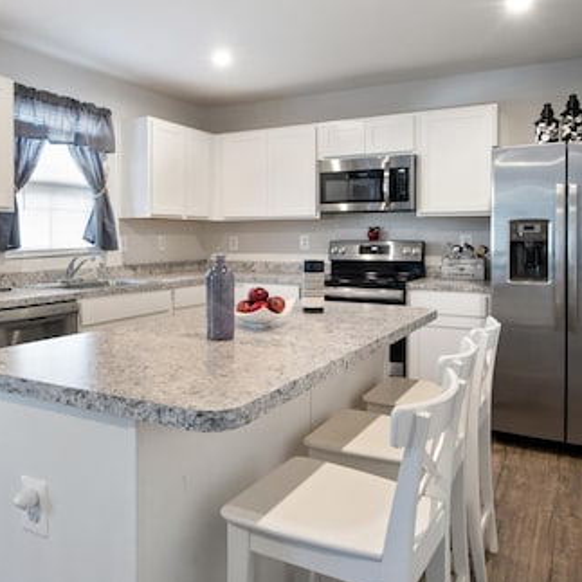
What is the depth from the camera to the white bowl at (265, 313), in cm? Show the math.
Opposite edges: (234, 314), (295, 303)
Actual size across the view ~ 20.6 cm
Size in pixels = sqrt((295 - 234)**2 + (314 - 303)**2) = 62 px
Focal length ~ 580 px
Depth = focal length * actual size / size in pixels = 580 * 20.6 / 62 = 192.7 cm
